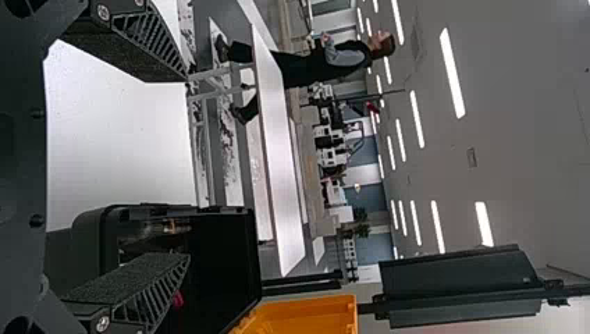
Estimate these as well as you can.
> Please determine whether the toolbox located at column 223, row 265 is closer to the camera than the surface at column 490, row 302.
yep
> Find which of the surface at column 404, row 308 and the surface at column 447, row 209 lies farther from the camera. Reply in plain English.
Given the surface at column 404, row 308 and the surface at column 447, row 209, the farther one from the lens is the surface at column 447, row 209.
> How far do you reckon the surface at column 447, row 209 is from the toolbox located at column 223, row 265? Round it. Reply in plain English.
distance from the surface at column 447, row 209 to the toolbox located at column 223, row 265 is roughly 18 ft
